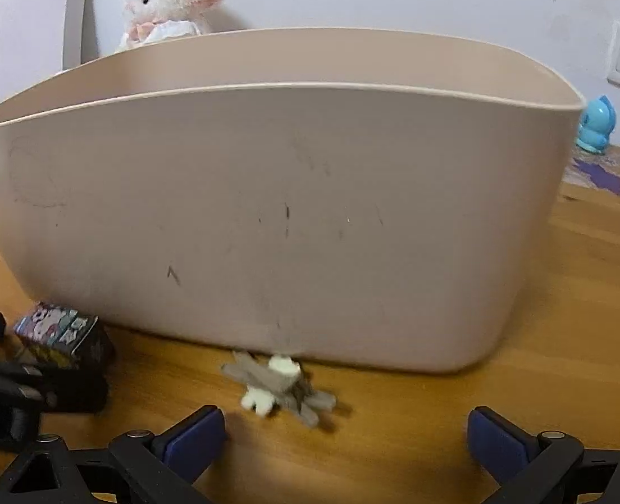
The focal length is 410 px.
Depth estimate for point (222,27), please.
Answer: 555 millimetres
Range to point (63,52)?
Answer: 552 millimetres
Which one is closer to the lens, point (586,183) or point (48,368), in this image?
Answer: Point (48,368)
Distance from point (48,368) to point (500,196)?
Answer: 166 millimetres
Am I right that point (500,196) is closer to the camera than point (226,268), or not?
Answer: Yes
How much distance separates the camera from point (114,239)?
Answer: 143 millimetres
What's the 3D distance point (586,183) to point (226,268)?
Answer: 361 millimetres
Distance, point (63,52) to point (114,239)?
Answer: 628 millimetres
